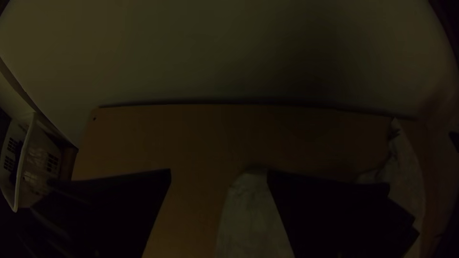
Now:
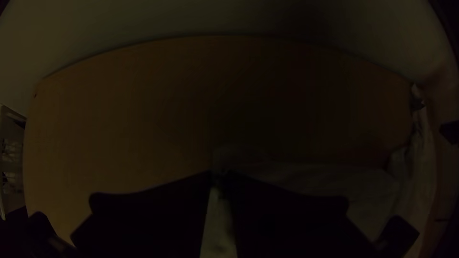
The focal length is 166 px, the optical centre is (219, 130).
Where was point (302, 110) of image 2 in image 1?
[290, 150]
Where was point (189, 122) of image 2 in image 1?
[228, 155]
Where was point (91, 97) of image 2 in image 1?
[159, 133]
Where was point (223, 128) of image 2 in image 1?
[246, 159]
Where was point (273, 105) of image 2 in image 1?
[273, 147]
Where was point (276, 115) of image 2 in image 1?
[275, 153]
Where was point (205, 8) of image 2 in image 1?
[236, 86]
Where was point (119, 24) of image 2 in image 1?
[180, 87]
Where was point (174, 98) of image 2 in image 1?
[219, 142]
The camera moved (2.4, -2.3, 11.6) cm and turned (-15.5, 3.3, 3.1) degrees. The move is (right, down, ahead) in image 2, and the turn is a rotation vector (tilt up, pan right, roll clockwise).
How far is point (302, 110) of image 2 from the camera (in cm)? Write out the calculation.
Match in image 1: (290, 150)
Lens distortion: too large to triangulate
Depth ≈ 13.7 cm
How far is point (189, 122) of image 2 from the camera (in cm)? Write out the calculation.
Match in image 1: (228, 155)
Lens distortion: small
With the camera's turn undone = (228, 155) rotated by (15.5, -3.3, -3.1) degrees = (218, 110)
Disparity in x = 218 - 189 = 29 px
Pixels from centre = 218 - 219 = -1 px
Depth = (focal length × move right - pixels from centre × move ahead) / disparity = (166 × 2.4 - (-1) × 11.6) / 29 = (398.4 - (-11.6)) / 29 = 410 / 29 = 14.1 cm
